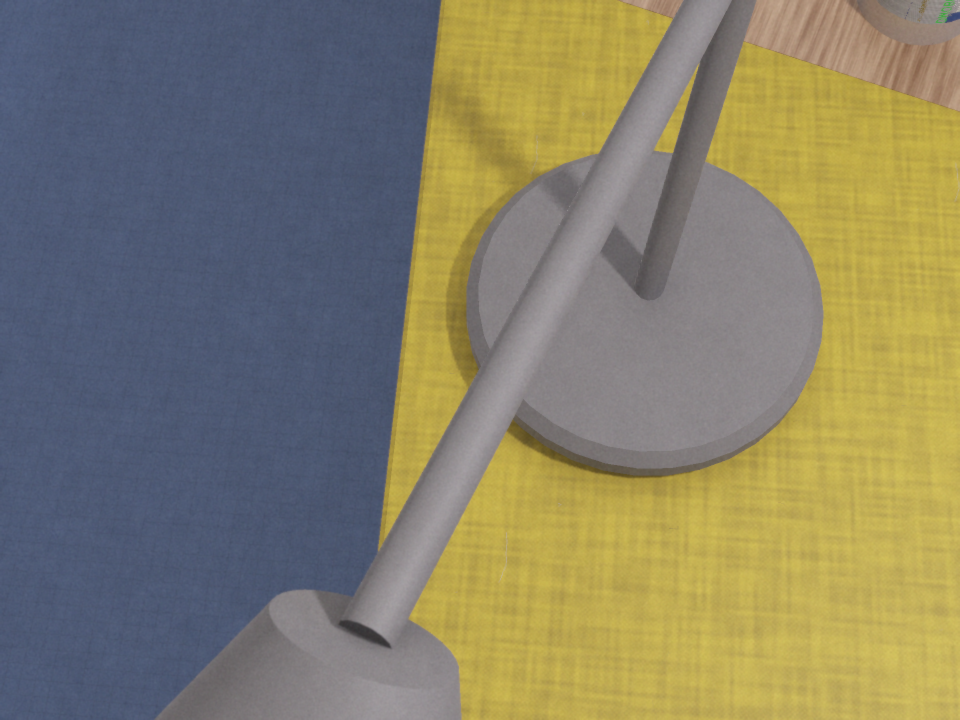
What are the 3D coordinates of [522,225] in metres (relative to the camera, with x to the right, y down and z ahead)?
(0.017, -0.054, 0.570)

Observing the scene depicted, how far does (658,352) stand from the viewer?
546 mm

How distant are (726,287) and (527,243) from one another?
81 millimetres

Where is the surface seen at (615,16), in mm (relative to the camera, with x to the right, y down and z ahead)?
(61, -155, 635)

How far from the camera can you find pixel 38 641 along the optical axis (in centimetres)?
120.9

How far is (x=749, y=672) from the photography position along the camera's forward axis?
512 mm

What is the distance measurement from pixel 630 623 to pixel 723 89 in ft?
0.642

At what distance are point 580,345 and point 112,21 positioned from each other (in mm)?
1084

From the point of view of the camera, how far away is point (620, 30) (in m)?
0.632

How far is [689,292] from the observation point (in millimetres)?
557

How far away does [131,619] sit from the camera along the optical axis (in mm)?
1216

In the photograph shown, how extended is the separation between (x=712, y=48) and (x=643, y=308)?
121 millimetres

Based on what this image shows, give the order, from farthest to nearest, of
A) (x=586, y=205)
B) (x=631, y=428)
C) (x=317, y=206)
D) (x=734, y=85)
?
1. (x=317, y=206)
2. (x=734, y=85)
3. (x=631, y=428)
4. (x=586, y=205)

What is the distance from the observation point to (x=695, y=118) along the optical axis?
0.487 meters

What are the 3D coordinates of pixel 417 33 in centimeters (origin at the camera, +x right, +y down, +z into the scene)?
(-6.5, -34.1, 147.2)

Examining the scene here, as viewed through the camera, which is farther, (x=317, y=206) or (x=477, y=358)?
(x=317, y=206)

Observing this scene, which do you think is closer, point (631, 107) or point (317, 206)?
point (631, 107)

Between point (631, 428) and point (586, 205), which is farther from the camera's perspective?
point (631, 428)

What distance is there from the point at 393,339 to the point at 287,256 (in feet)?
0.452

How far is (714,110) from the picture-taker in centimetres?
48.4

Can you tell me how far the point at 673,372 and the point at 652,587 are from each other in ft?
0.270

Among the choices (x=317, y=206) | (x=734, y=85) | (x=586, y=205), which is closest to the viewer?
(x=586, y=205)

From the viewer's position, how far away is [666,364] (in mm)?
544
